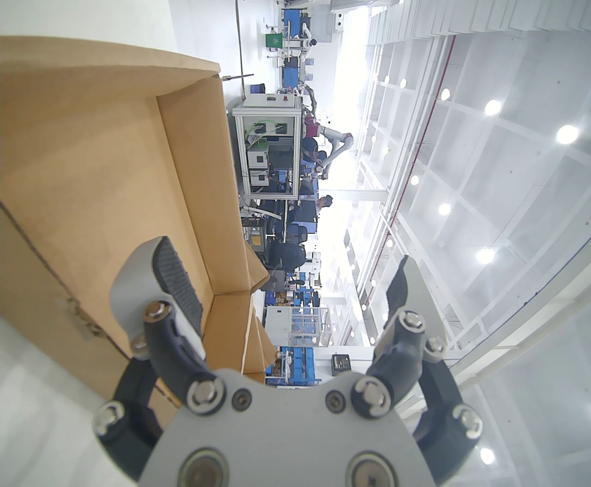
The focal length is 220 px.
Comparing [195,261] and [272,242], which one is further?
[272,242]

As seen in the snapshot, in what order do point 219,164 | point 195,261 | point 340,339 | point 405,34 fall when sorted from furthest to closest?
point 340,339 > point 405,34 > point 195,261 > point 219,164

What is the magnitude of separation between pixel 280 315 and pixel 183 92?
6.657 m

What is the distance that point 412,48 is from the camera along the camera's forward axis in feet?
10.910

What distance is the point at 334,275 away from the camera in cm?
527.8

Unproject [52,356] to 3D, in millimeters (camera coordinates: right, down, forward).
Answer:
(-130, 61, 111)

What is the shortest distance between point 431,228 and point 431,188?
59.1 centimetres

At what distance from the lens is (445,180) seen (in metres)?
2.936

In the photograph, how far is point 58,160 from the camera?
11.5 cm

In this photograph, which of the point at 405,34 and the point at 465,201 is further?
the point at 405,34

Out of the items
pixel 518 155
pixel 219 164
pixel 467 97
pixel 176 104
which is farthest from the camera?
pixel 467 97

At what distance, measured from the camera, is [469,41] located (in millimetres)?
2328

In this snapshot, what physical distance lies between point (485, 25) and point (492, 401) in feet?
12.251

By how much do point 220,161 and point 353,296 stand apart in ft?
17.129

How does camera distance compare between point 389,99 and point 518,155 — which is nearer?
point 518,155

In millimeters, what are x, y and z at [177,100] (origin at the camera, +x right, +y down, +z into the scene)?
(-110, -144, 211)

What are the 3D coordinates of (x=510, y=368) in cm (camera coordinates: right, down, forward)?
(223.8, 123.1, 201.9)

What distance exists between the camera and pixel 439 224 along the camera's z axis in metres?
3.117

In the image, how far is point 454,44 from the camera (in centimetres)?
254.9

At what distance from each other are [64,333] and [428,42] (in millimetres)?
4583

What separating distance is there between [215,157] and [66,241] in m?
0.170

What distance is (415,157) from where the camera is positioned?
339.1 centimetres

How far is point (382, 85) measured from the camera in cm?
429.3
